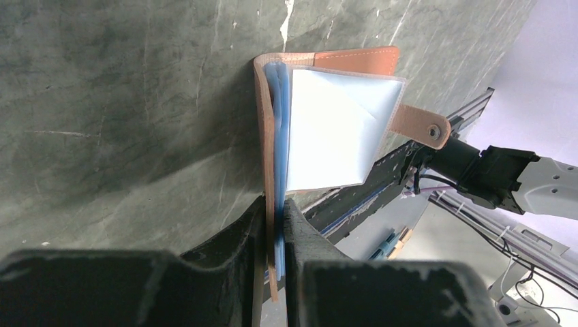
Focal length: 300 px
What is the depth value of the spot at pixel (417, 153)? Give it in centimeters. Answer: 43.0 cm.
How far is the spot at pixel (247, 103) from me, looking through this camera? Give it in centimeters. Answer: 15.9 cm.
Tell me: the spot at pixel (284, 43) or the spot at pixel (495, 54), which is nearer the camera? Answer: The spot at pixel (284, 43).
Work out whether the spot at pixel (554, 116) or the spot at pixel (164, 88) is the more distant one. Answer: The spot at pixel (554, 116).
